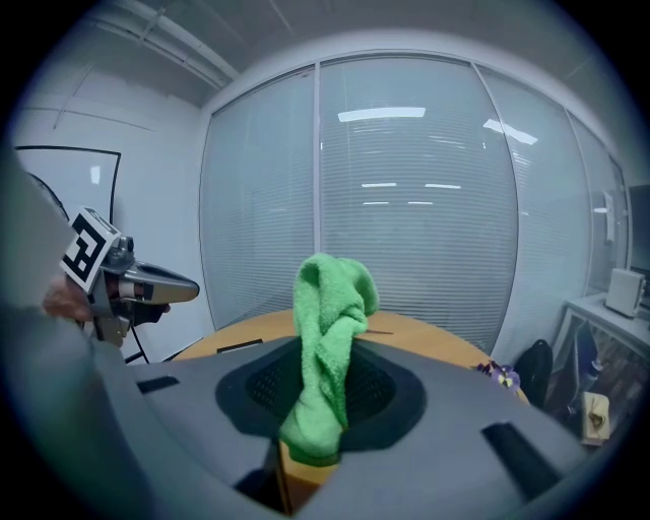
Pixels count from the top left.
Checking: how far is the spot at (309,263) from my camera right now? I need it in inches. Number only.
4.4
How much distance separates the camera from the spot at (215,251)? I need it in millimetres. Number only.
1047
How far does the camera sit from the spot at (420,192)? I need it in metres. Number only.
0.618
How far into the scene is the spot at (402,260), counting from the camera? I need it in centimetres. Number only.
68.8
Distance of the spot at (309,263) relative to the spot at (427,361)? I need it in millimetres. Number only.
94
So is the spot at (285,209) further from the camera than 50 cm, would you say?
yes
